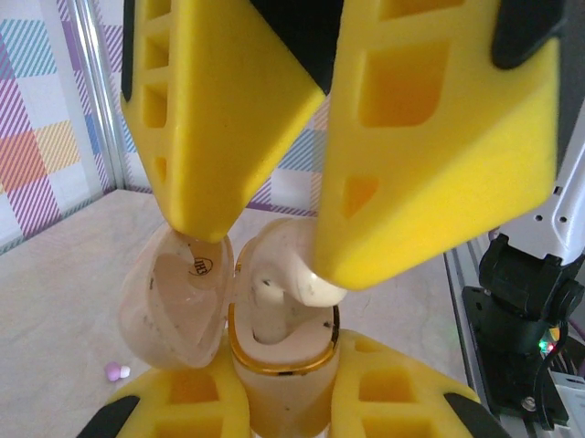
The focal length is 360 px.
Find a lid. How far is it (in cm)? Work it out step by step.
Position in the image: (177, 287)
Endpoints: (161, 368), (188, 238)
Apparent size = sqrt((188 - 161)**2 + (368 - 238)**2) = 133 px
Physical size ~ 2.6 cm
Distance = focal length * physical size / apparent size = 360 * 2.6 / 133 = 7.0 cm
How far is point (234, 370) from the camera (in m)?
0.066
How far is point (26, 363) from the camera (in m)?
0.398
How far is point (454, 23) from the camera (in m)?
0.039
